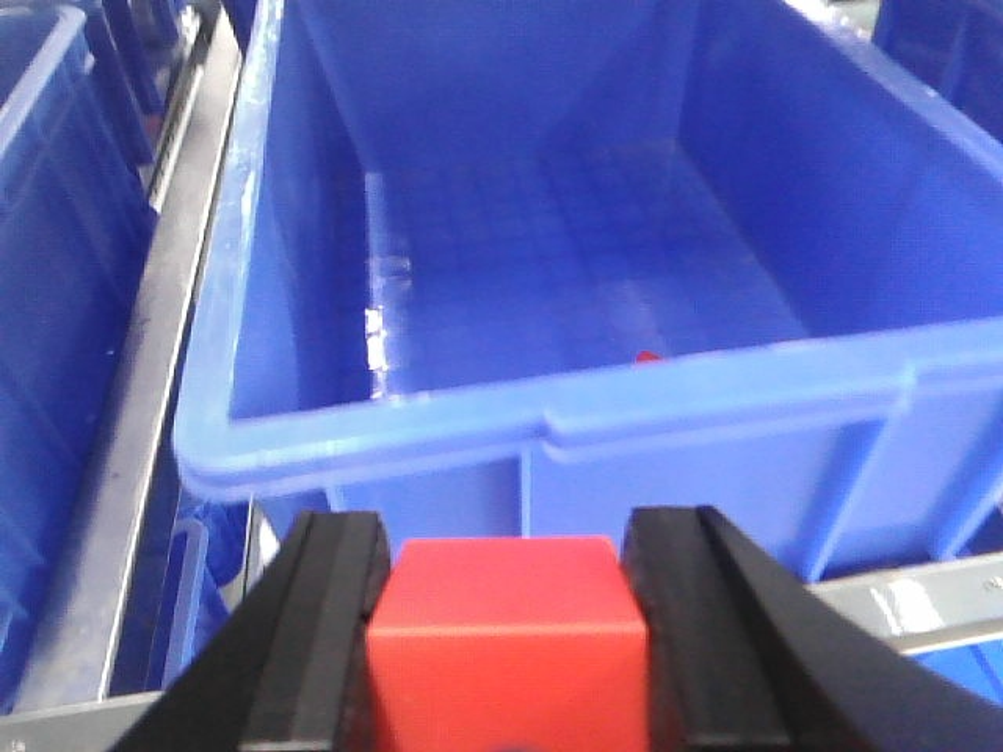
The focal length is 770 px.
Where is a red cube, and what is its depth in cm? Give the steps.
Position in the image: (506, 643)
Edge pixels: (367, 644), (646, 644)
Apparent span = 646 - 367 = 279 px
True span ≈ 3.1 cm
Depth = focal length * true span / apparent span = 770 * 3.1 / 279 = 8.6 cm
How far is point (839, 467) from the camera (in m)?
0.308
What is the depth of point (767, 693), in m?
0.075
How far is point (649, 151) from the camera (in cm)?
69.0
